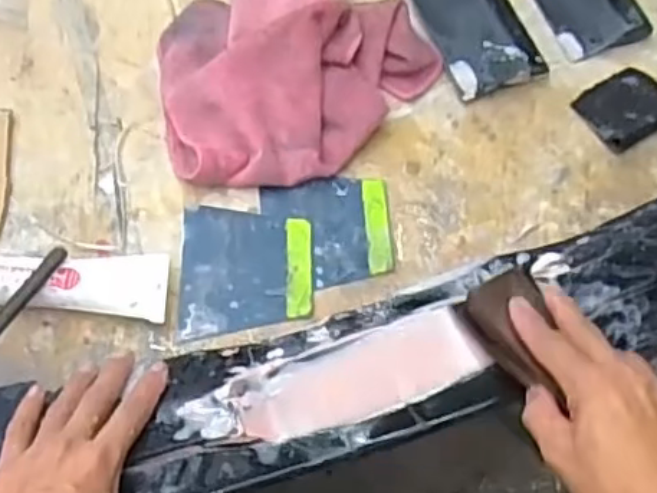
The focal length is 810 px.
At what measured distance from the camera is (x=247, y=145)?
2.080 ft

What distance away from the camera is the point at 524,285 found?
53.0cm

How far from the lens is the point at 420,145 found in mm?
666

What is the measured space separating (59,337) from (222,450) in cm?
17.3

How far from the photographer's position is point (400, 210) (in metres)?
0.64

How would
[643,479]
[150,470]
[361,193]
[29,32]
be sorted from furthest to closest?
[29,32]
[361,193]
[150,470]
[643,479]

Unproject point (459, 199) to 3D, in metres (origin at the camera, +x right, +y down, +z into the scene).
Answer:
(0.101, -0.035, 0.640)

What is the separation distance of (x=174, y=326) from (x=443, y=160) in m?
0.25

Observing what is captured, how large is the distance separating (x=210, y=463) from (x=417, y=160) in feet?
0.99

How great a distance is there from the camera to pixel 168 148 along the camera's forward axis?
66.0cm

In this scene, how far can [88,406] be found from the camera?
48.7 cm

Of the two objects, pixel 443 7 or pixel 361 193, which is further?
pixel 443 7

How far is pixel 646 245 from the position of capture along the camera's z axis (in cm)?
55.9

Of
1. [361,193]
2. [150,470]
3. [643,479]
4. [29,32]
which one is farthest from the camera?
[29,32]

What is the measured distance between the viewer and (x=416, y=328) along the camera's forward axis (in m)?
0.55

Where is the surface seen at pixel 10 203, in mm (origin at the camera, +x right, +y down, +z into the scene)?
(-250, -33, 630)

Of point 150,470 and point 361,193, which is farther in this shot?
point 361,193

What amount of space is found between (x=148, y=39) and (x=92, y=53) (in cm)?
5.0

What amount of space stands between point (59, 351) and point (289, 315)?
171mm

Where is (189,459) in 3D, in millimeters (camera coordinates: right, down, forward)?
(-87, 133, 491)

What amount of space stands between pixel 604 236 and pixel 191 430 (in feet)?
1.03

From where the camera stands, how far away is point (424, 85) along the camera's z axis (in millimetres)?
692

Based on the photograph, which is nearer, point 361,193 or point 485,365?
point 485,365
